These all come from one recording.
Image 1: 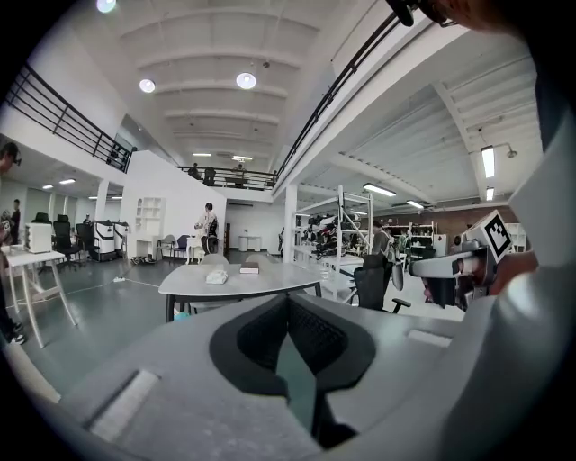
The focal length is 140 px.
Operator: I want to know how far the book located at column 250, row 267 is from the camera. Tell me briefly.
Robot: 115 cm or so.
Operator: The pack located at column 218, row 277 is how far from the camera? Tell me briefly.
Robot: Depth: 87 cm.
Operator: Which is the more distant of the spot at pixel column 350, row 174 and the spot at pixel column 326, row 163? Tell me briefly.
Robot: Probably the spot at pixel column 350, row 174.
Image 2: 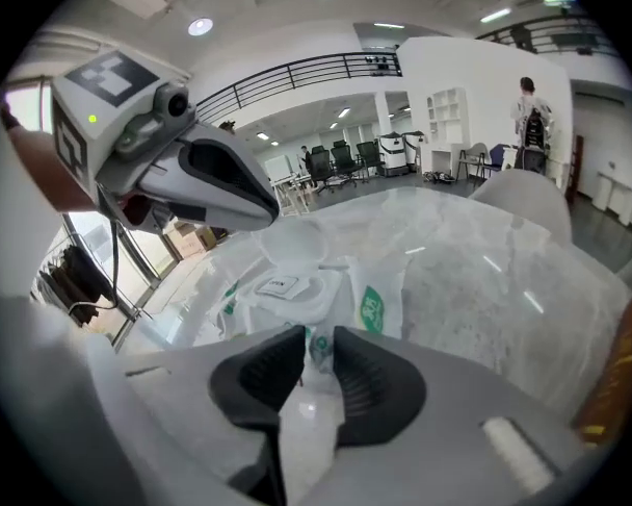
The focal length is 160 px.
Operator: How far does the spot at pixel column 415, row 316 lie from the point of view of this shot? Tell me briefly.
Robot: Estimated at 13 cm.
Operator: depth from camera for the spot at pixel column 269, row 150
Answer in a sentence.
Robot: That's 473 cm.
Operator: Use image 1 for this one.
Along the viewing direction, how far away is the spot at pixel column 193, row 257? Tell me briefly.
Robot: Close to 378 cm.
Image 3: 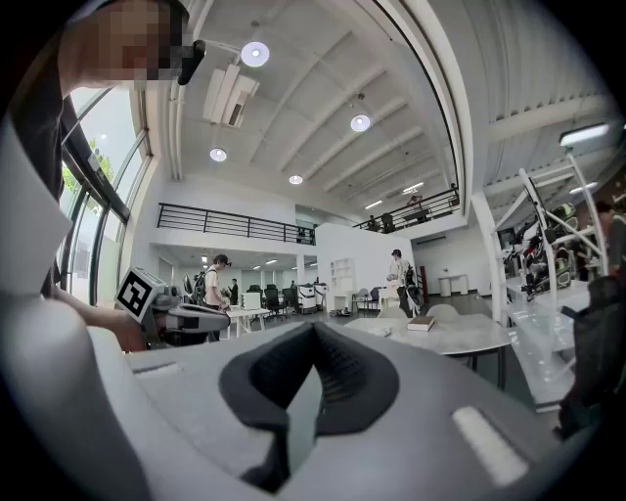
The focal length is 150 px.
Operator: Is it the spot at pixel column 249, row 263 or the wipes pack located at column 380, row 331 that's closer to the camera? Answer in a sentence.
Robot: The wipes pack located at column 380, row 331 is nearer the lens.
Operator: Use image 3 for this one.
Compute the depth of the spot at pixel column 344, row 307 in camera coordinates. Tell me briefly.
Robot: About 504 cm from the camera.
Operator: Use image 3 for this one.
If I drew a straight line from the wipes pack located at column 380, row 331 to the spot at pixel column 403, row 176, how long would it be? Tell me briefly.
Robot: 767 cm or so.
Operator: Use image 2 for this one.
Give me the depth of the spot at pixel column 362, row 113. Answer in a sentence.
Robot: It's about 372 cm away.
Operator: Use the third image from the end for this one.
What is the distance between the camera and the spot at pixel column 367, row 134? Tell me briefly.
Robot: 187 cm or so.
